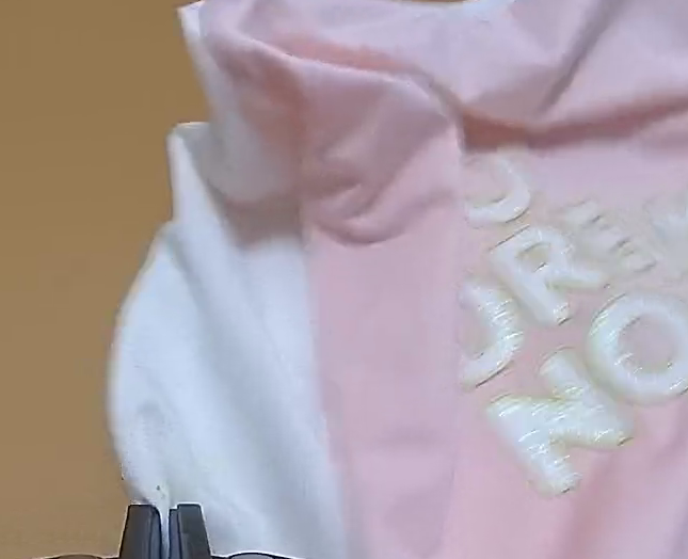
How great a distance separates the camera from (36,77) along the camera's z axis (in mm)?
205

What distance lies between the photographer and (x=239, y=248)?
17.7 cm

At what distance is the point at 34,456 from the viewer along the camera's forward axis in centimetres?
15.0

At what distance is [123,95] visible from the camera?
20.5 cm

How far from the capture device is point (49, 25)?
0.22 meters

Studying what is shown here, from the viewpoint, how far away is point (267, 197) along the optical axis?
182 millimetres

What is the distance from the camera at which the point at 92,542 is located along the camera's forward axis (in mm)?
143

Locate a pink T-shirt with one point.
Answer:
(637, 255)
